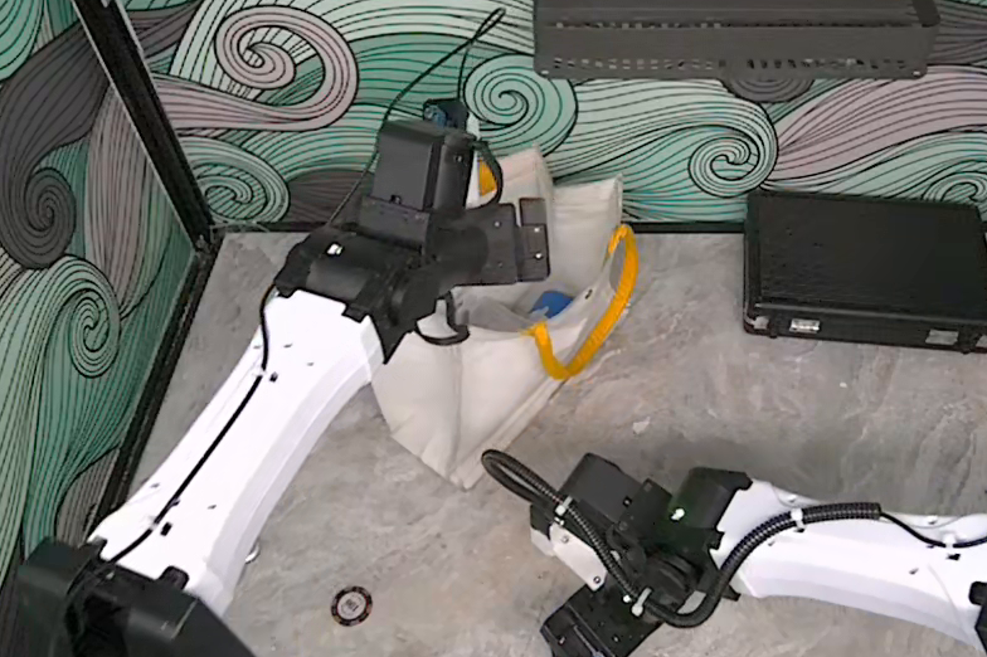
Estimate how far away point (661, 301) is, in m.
1.161
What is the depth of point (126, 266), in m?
1.097
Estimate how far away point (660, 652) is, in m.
0.875
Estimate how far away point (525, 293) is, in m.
1.144
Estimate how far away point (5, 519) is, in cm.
87.7
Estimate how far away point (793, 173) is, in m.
1.221
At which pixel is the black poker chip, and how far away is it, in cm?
(353, 606), 90.0 cm
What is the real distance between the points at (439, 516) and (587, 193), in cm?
37.9
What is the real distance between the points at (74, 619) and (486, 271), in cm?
37.9
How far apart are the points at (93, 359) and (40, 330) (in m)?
0.104
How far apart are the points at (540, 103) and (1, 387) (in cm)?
65.6
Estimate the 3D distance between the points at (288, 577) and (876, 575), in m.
0.630
